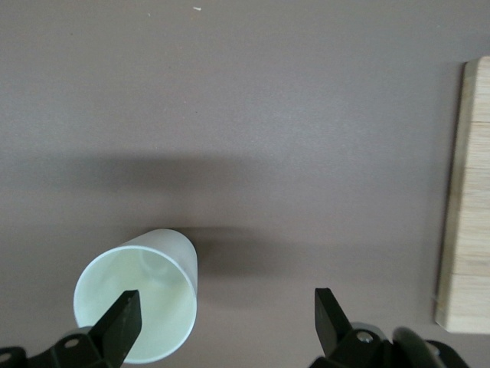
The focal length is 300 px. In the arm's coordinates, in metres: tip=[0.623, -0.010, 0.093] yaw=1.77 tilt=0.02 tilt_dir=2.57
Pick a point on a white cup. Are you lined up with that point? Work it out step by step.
White cup: at (155, 264)
Where the gripper would land: (231, 242)
Gap right in the picture ≈ -0.066 m
Gap up in the picture ≈ -0.017 m
Picture right, in the arm's axes = (cos(yaw), sin(yaw)) = (cos(1.77), sin(1.77)) = (-0.198, 0.980)
Picture up, in the arm's axes = (-sin(yaw), cos(yaw)) = (-0.980, -0.198)
Move = gap right × picture right + gap up × picture up = -0.066 × (-0.198, 0.980) + (-0.017) × (-0.980, -0.198) = (0.030, -0.061) m
Goal = tip + move = (0.623, -0.010) + (0.030, -0.061) = (0.653, -0.071) m
Distance to move = √(0.030² + (-0.061)²) = 0.068 m
Lined up (within 0.02 m)? 0.068 ≥ 0.02, so no
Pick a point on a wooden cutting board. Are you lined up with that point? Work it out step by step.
Wooden cutting board: at (463, 298)
Where the gripper would land: (231, 242)
Gap right in the picture ≈ 0.203 m
Gap up in the picture ≈ -0.050 m
Picture right, in the arm's axes = (cos(yaw), sin(yaw)) = (cos(1.77), sin(1.77)) = (-0.198, 0.980)
Picture up, in the arm's axes = (-sin(yaw), cos(yaw)) = (-0.980, -0.198)
Move = gap right × picture right + gap up × picture up = 0.203 × (-0.198, 0.980) + (-0.050) × (-0.980, -0.198) = (0.009, 0.209) m
Goal = tip + move = (0.623, -0.010) + (0.009, 0.209) = (0.632, 0.199) m
Distance to move = √(0.009² + 0.209²) = 0.209 m
Lined up (within 0.02 m)? 0.209 ≥ 0.02, so no
